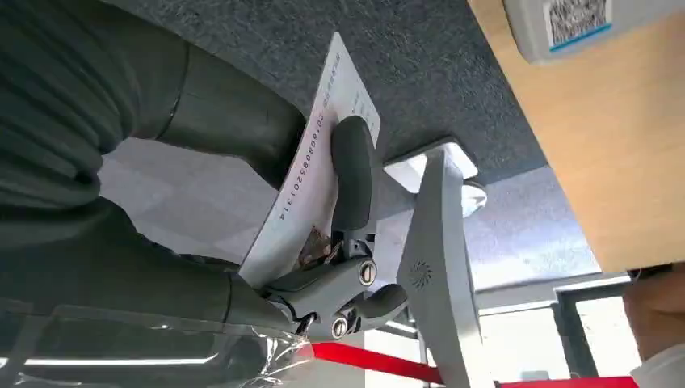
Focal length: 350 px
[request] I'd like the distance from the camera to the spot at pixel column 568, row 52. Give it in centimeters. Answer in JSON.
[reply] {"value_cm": 15.6}
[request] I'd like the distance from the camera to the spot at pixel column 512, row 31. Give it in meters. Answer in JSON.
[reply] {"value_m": 0.154}
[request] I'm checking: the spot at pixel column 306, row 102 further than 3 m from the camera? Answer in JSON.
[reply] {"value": false}
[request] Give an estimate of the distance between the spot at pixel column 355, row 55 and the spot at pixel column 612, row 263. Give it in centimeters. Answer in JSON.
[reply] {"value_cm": 84.5}
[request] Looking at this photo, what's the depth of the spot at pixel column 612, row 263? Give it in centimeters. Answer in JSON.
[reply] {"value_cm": 45.5}
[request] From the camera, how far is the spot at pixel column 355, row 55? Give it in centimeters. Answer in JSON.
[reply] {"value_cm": 104.8}
